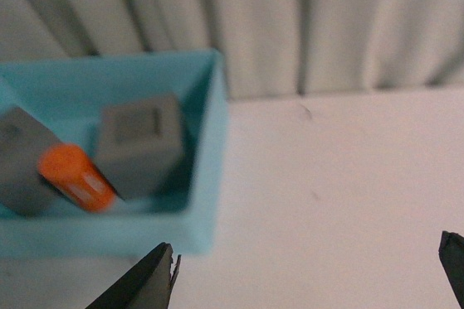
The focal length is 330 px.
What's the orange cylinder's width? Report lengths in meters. 0.045 meters
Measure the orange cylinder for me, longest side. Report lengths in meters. 0.094 meters
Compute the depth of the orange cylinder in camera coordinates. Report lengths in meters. 0.356 meters
